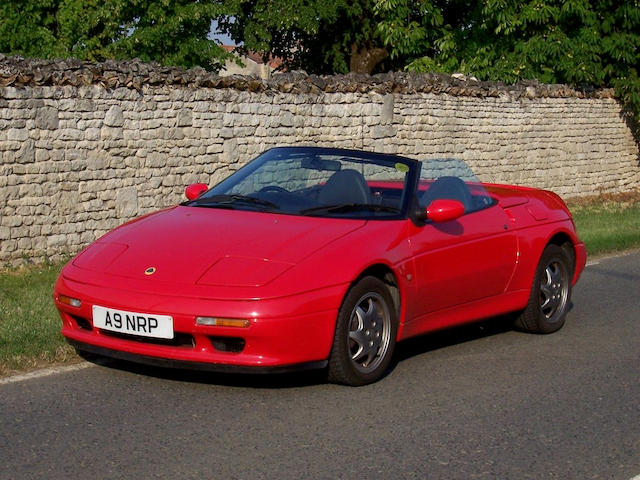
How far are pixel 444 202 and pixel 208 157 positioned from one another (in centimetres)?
871

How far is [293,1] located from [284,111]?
12.9 metres

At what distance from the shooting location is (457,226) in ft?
24.7

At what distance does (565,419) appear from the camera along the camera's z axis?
236 inches

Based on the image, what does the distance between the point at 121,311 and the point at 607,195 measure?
20350 millimetres

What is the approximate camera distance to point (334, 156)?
25.4ft

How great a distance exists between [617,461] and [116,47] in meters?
23.5

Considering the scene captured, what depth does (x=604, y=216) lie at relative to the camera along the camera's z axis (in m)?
18.8

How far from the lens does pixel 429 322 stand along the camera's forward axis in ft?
23.9

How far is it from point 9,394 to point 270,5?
79.4ft

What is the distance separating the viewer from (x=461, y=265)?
745 cm

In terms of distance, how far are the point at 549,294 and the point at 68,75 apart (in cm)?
713

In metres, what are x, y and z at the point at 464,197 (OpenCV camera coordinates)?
(1.01, -0.30, 7.91)

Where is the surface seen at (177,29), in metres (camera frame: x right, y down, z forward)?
(-3.42, -5.05, 27.06)

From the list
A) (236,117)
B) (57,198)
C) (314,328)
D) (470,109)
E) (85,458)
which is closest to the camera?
(85,458)

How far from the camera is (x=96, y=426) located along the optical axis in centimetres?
557

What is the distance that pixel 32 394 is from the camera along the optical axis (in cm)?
620

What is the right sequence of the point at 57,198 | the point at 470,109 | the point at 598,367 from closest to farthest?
the point at 598,367 < the point at 57,198 < the point at 470,109

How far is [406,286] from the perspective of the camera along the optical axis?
6.90 metres

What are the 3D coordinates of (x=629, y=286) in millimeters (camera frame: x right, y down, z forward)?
(3032, 456, 11055)

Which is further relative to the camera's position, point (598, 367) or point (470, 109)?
point (470, 109)

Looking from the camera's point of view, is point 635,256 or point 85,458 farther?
point 635,256

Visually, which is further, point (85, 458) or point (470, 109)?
point (470, 109)
